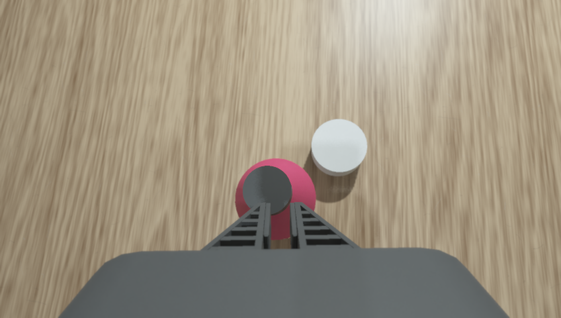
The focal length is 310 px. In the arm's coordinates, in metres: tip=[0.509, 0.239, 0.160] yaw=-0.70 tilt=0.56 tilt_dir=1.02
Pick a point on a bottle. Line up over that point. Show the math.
Bottle: at (275, 191)
Going straight down, the gripper lands at: (291, 223)
Error right in the picture: about -0.008 m
Error up in the picture: about 0.018 m
Picture right, in the arm's axes = (cos(yaw), sin(yaw)) = (cos(-0.70), sin(-0.70)) = (0.765, -0.644)
Picture up, in the arm's axes = (-sin(yaw), cos(yaw)) = (0.644, 0.765)
Move = error right * picture right + error up * picture up = -0.008 * (0.765, -0.644) + 0.018 * (0.644, 0.765) = (0.005, 0.019) m
Target = tip + move = (0.509, 0.239) + (0.005, 0.019) = (0.514, 0.258) m
Distance to move = sqrt(0.005^2 + 0.019^2) = 0.01965 m
Lined up before moving (within 0.02 m)? 0.01965 < 0.02, so yes
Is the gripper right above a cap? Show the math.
Cap: at (339, 147)
Going straight down, the gripper lands at: (291, 223)
Error right in the picture: about 0.045 m
Error up in the picture: about 0.078 m
Picture right, in the arm's axes = (cos(yaw), sin(yaw)) = (cos(-0.70), sin(-0.70)) = (0.765, -0.644)
Picture up, in the arm's axes = (-sin(yaw), cos(yaw)) = (0.644, 0.765)
Move = error right * picture right + error up * picture up = 0.045 * (0.765, -0.644) + 0.078 * (0.644, 0.765) = (0.085, 0.031) m
Target = tip + move = (0.509, 0.239) + (0.085, 0.031) = (0.594, 0.270) m
Distance to move = sqrt(0.085^2 + 0.031^2) = 0.090 m
Lined up (within 0.02 m)? 0.090 >= 0.02, so no
